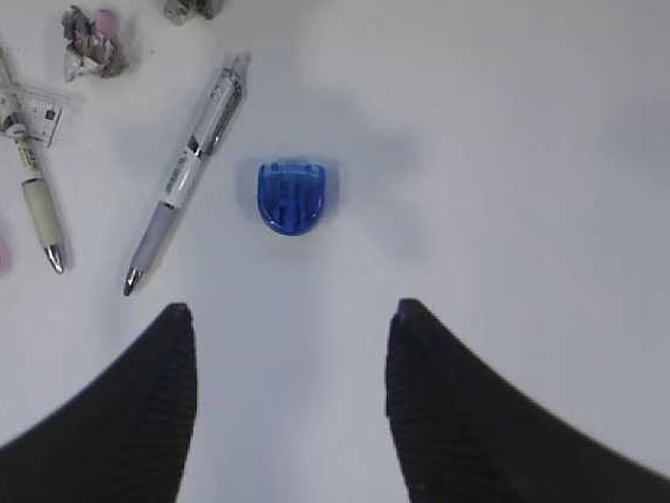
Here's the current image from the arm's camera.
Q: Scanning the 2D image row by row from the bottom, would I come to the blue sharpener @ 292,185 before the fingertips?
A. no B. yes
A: A
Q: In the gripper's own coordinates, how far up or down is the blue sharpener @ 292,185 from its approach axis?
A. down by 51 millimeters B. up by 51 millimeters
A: A
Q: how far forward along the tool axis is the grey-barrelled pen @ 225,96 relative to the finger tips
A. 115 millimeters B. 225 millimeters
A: B
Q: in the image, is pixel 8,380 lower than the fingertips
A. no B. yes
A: B
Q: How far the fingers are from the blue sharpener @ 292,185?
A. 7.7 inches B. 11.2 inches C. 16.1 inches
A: A
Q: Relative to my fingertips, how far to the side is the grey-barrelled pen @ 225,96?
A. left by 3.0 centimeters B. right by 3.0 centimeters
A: A
